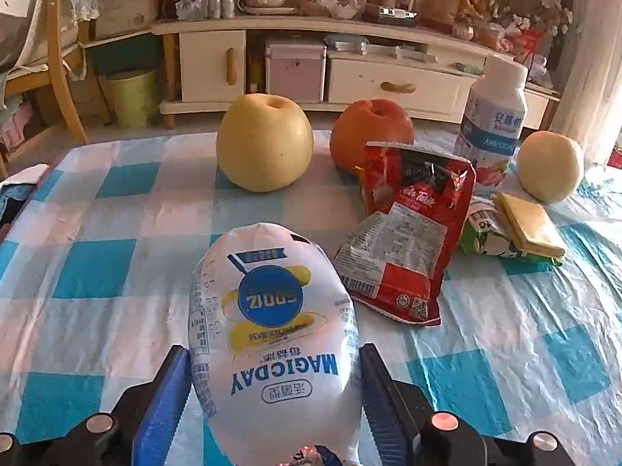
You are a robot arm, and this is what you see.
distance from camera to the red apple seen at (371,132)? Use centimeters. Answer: Maybe 27.3 centimeters.
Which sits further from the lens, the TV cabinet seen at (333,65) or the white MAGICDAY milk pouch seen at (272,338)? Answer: Probably the TV cabinet.
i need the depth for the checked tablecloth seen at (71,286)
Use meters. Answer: It's about 0.218 meters away.
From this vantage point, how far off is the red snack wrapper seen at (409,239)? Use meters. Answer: The red snack wrapper seen at (409,239) sits about 0.209 meters away.
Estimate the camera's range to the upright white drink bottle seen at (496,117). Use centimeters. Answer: Its depth is about 24.4 centimeters.
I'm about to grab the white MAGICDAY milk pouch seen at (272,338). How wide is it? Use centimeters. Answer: I'd say 5.4 centimeters.
